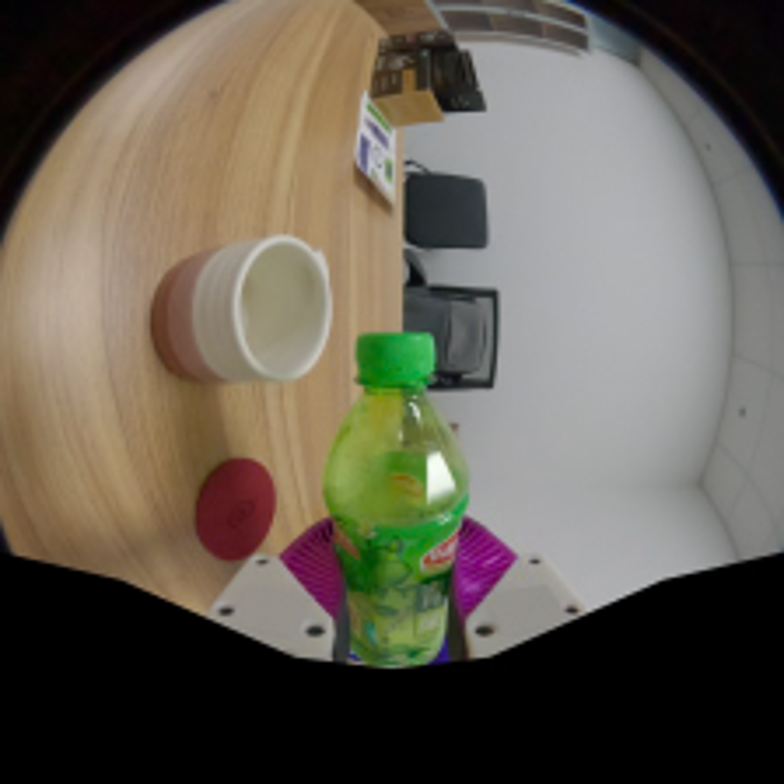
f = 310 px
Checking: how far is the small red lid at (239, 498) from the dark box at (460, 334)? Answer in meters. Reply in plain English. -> Just about 0.968 m.
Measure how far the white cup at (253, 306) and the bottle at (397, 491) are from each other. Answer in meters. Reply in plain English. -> Approximately 0.161 m.
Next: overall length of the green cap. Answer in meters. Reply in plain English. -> That's around 0.025 m.
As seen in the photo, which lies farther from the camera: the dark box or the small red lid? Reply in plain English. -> That's the dark box.
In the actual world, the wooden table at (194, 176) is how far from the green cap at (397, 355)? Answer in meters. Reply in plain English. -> roughly 0.187 m
